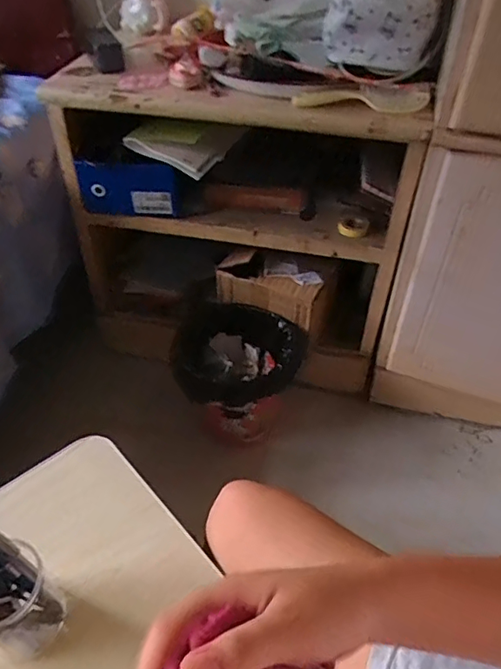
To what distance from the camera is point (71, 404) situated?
128.5 cm

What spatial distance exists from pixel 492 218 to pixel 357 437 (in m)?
0.545

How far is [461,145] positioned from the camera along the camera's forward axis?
0.848 meters

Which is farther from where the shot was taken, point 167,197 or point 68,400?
point 68,400

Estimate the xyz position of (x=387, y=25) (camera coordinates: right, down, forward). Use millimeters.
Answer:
(211, -474, 815)

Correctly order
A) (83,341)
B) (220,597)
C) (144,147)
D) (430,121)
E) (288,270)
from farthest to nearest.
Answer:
(83,341) → (288,270) → (144,147) → (430,121) → (220,597)

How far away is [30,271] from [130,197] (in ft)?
0.915

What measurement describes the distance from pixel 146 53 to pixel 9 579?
1038mm

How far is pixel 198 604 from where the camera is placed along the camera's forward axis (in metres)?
0.258

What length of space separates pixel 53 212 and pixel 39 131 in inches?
6.76

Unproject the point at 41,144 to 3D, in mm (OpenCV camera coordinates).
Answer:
(-452, -410, 1145)

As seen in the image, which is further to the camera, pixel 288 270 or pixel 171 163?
pixel 288 270

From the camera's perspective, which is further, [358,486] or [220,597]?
[358,486]

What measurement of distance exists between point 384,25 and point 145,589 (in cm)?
85.5

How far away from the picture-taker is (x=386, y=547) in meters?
1.185

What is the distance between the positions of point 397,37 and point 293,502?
715 mm

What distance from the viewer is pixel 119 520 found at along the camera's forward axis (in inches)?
25.30

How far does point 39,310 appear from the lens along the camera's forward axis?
1.191 meters

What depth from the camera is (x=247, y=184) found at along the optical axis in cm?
109.3

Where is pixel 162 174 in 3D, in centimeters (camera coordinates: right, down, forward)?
(-17.4, -31.4, 104.4)

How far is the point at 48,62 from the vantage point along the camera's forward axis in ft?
4.096

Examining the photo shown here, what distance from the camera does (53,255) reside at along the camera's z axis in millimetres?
1178

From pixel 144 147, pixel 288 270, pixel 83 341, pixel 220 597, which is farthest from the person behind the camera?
pixel 83 341
